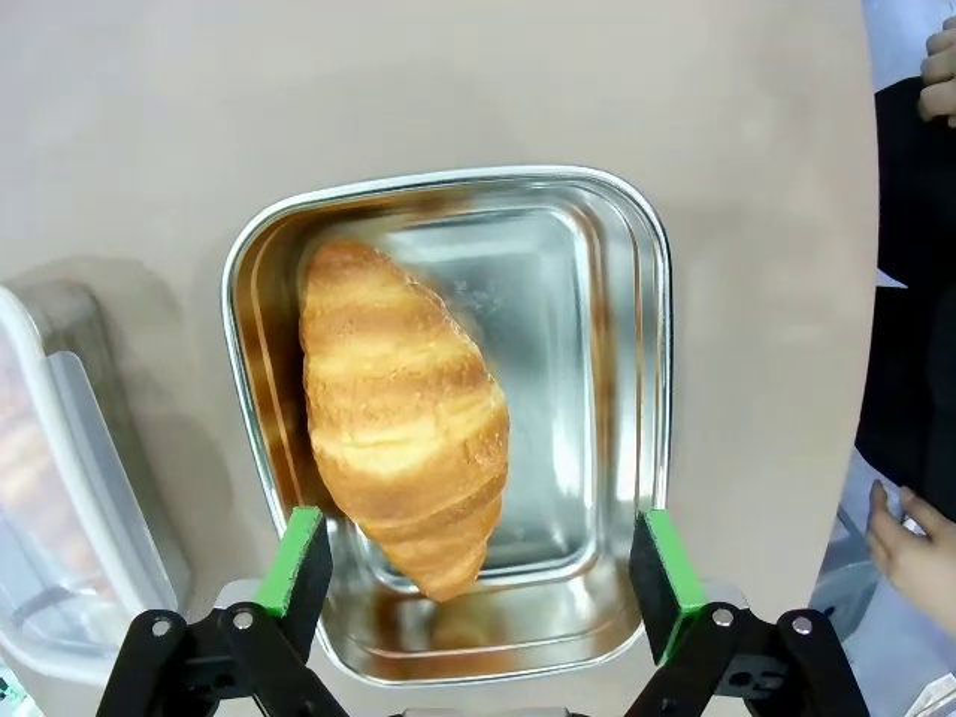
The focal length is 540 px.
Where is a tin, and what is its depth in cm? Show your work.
Pixel: (635, 299)
Opposite edges: (255, 461), (671, 395)
Size in pixels = √((671 − 255)² + (461 − 395)²) = 421 px
Actual size ≈ 12.9 cm
Distance from the camera = focal length × actual size ÷ size in pixels = 540 × 12.9 ÷ 421 = 16.5 cm
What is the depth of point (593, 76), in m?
0.18
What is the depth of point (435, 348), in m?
0.17
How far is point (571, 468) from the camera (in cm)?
22.0
